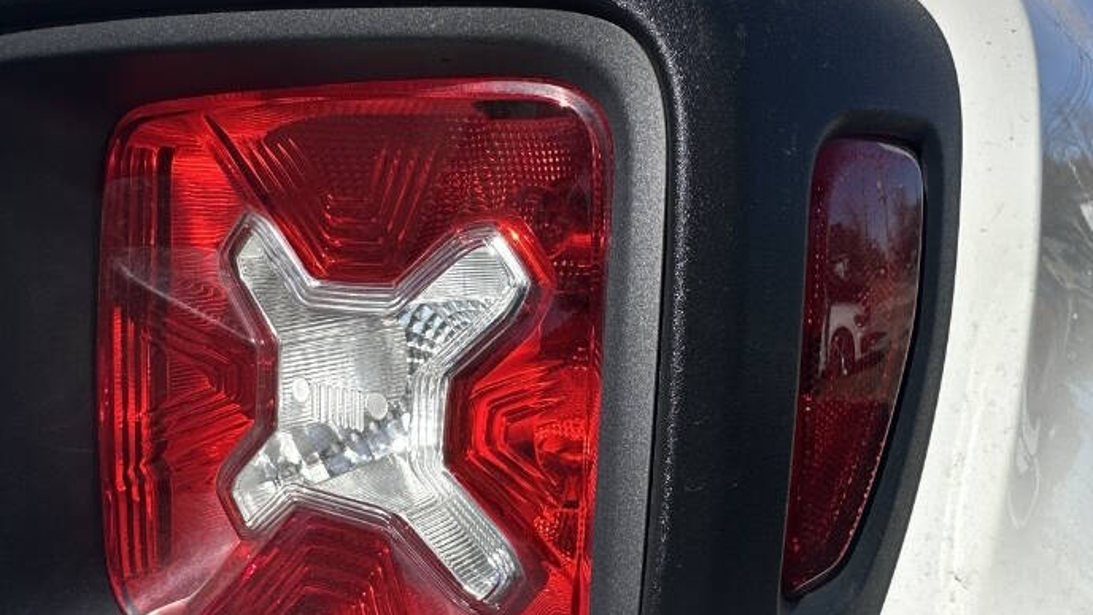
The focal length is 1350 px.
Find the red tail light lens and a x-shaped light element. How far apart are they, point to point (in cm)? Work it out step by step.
Red tail light lens: at (356, 391), depth ≈ 38.4 cm
X-shaped light element: at (378, 396), depth ≈ 38.1 cm
Difference across the image ≈ 0.7 cm
Depth difference = 38.4 - 38.1 = 0.3 cm
Total distance = √(difference across the image² + depth difference²) = √(0.7² + 0.3²) = 0.8 cm
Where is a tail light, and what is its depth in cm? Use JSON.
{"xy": [386, 367], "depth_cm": 37.8}
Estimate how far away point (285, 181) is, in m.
0.378
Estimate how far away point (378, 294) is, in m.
0.375
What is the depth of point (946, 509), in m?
0.411
